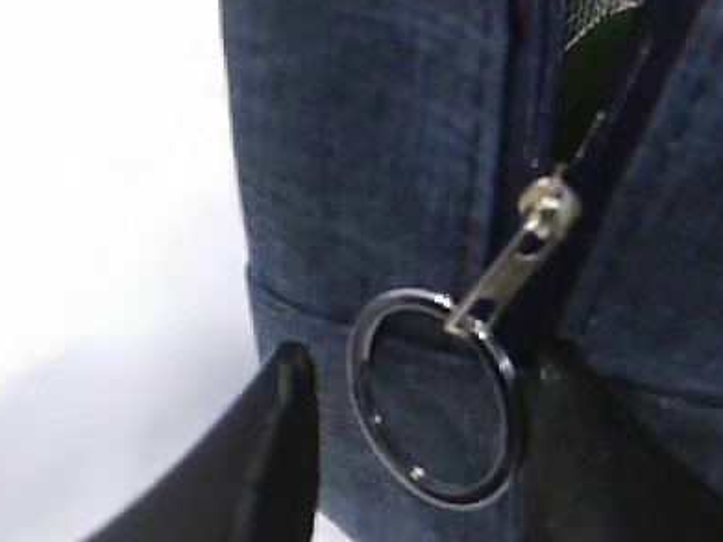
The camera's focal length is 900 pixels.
Input: What is the range offset of the surface at (368,258) behind the surface at (289,470)?
Options: 2 in | 1 in
Output: 1 in
Input: What is the range offset of the surface at (376,333) behind the surface at (561,372)?
Output: 1 in
Input: Checking: how far is the surface at (529,230) from my camera right now?
Options: 3 in | 4 in
Output: 4 in
Input: How much is the distance from the surface at (368,258) to the surface at (529,230)?
Options: 1 in | 2 in
Output: 1 in
